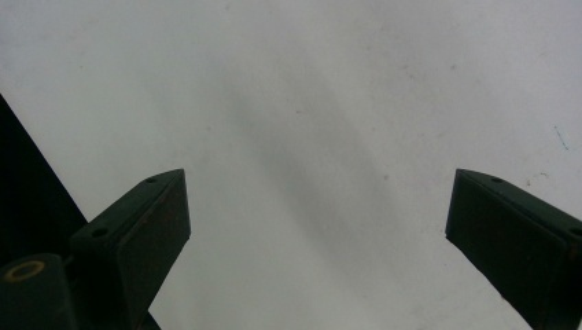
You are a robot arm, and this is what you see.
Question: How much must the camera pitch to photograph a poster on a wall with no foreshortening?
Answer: ~81°

